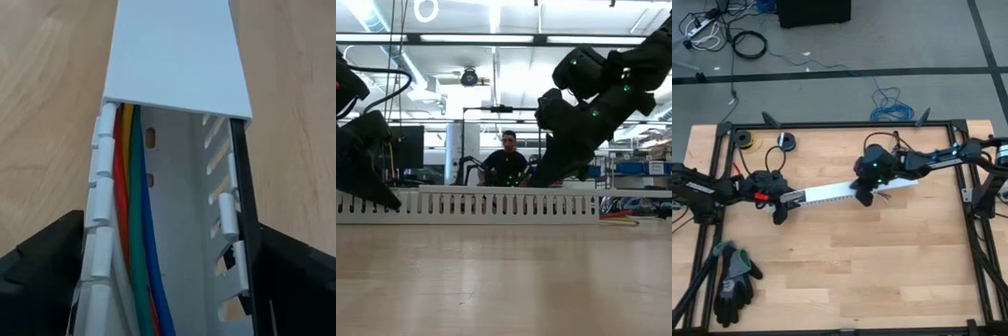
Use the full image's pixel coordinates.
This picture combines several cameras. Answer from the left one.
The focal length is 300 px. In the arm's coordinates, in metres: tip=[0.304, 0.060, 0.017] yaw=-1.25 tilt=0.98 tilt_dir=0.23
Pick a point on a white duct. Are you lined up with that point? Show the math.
White duct: pixel (175, 56)
Going straight down, the gripper lands at: (156, 223)
Offset right in the picture ≈ 0.004 m
Offset up in the picture ≈ 0.052 m
Picture right, in the arm's axes = (cos(yaw), sin(yaw)) = (cos(-1.25), sin(-1.25)) = (0.315, -0.949)
Picture up, in the arm's axes = (-sin(yaw), cos(yaw)) = (0.949, 0.315)
Move = offset right × picture right + offset up × picture up = 0.004 × (0.315, -0.949) + 0.052 × (0.949, 0.315) = (0.051, 0.013) m
Goal = tip + move = (0.304, 0.060) + (0.051, 0.013) = (0.355, 0.073) m
Length of the move = √(0.051² + 0.013²) = 0.053 m
Lined up (within 0.02 m)? 0.053 ≥ 0.02, so no
